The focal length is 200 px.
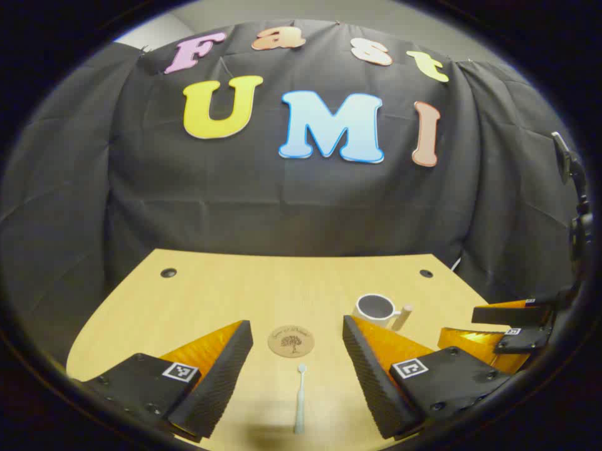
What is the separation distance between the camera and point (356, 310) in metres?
0.32

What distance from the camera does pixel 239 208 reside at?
0.73 meters

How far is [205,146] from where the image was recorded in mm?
675

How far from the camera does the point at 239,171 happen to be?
0.70 meters

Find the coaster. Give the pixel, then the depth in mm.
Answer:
(290, 341), 331 mm

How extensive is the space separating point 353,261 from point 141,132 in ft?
3.80

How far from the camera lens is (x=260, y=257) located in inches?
26.12

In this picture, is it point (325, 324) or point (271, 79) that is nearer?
point (325, 324)

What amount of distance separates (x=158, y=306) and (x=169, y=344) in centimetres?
14.3

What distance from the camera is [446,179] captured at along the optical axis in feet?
2.16

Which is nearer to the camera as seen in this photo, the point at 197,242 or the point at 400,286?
the point at 400,286

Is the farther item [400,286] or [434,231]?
[434,231]

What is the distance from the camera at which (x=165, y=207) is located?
71.3 cm

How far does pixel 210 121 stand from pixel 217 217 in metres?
0.46

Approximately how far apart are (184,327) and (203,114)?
859 millimetres

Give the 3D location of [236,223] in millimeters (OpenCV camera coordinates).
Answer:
(-251, -10, 750)

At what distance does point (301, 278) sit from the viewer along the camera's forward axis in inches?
21.96

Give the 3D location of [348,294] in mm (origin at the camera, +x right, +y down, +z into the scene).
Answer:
(129, 208, 492)
